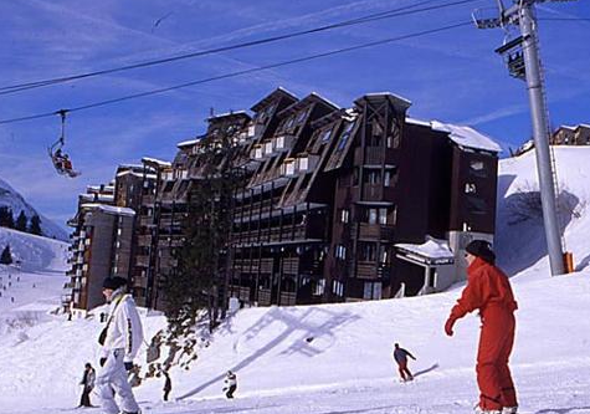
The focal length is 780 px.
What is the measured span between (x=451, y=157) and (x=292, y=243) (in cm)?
1157

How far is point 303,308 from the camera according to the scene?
1517 inches

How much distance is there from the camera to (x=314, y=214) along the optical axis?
49178 millimetres

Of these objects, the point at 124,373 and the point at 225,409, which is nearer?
the point at 124,373

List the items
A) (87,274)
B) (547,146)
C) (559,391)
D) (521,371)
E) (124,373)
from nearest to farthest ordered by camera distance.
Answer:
(124,373)
(559,391)
(521,371)
(547,146)
(87,274)

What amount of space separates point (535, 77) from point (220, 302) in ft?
78.1

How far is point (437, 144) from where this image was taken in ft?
164

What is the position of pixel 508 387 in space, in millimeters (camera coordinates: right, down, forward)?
(2223, 1873, 8035)

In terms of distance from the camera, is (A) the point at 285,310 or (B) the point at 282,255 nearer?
(A) the point at 285,310

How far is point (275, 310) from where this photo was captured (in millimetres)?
40087

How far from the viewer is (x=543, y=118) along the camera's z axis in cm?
3528

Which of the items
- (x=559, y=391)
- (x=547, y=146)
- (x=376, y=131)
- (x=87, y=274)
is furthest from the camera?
(x=87, y=274)

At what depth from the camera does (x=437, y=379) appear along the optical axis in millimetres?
16598

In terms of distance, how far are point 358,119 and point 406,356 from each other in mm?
25954

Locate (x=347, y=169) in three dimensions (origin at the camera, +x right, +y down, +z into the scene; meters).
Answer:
(3.17, -2.26, 47.43)

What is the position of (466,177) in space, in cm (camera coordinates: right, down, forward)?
(1062, -185, 4824)

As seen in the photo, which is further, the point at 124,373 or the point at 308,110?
the point at 308,110

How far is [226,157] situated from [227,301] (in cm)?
995

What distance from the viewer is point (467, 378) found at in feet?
52.7

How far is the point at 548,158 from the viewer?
116ft

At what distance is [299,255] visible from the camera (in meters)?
50.6

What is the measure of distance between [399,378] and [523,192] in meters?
36.4

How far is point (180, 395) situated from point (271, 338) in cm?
682
